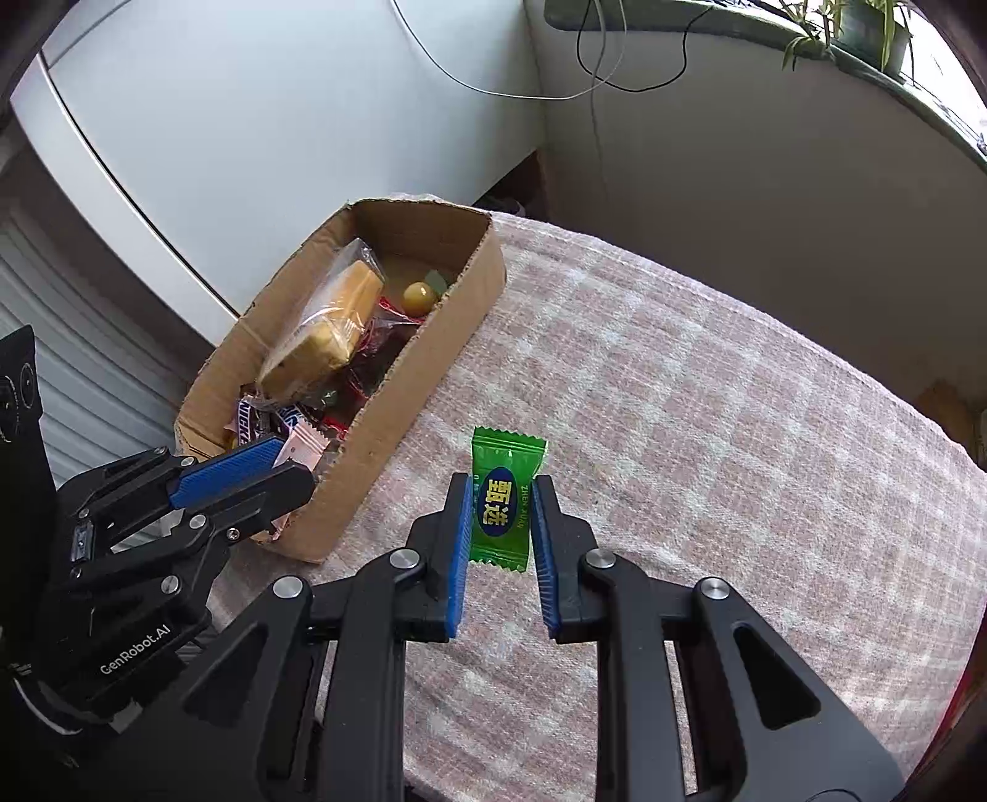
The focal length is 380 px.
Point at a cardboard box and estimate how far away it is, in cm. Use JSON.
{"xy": [416, 237], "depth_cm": 30.6}
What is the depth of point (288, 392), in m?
0.22
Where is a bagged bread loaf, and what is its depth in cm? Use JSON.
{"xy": [320, 343], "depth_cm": 20.8}
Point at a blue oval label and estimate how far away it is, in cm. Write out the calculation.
Pixel: (498, 488)
Edges: (496, 467), (496, 537)
Apparent size = 537 − 467 = 70 px
True size ≈ 2.3 cm
Distance from the camera = focal length × true size ÷ apparent size = 380 × 2.3 ÷ 70 = 12.5 cm
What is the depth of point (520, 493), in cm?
11.9
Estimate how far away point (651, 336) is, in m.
0.25
